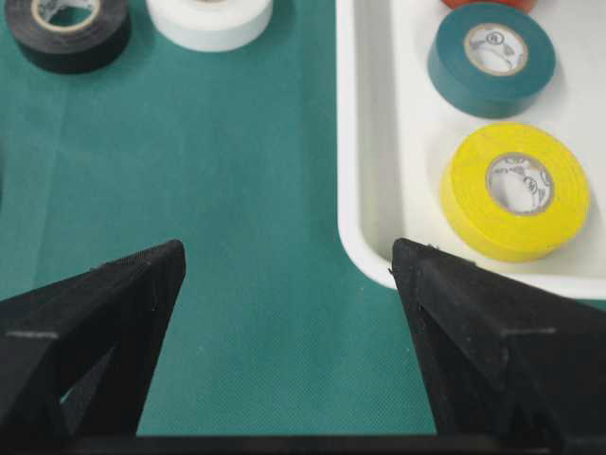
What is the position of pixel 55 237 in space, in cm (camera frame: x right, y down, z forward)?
(-11.7, 0.0, 29.7)

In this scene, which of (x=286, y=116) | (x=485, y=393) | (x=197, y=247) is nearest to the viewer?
(x=485, y=393)

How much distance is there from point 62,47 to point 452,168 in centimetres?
21.1

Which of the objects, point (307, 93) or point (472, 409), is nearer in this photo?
point (472, 409)

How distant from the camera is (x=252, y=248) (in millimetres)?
304

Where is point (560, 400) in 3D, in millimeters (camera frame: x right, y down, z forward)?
(33, 21, 78)

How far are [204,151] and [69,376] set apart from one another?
239 mm

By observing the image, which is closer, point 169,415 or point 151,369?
point 151,369

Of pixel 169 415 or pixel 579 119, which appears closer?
pixel 169 415

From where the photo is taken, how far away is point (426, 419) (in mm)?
279

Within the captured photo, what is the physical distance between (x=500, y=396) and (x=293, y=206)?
0.23m

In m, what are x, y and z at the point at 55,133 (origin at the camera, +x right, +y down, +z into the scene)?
(-0.126, -0.054, 0.319)

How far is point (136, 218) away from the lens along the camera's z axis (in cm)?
30.5

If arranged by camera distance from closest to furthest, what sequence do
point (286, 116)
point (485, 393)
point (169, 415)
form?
point (485, 393) → point (169, 415) → point (286, 116)

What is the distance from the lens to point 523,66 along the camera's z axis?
13.37 inches

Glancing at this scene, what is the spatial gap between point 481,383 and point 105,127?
26.0cm

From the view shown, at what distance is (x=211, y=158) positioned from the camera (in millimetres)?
322

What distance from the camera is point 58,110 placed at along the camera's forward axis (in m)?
0.33

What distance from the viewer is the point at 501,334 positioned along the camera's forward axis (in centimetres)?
9.0

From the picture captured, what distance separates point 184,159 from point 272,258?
71 millimetres

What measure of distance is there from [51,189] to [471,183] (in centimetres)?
21.0

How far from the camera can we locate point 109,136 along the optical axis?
1.054 ft

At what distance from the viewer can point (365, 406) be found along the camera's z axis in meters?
0.28
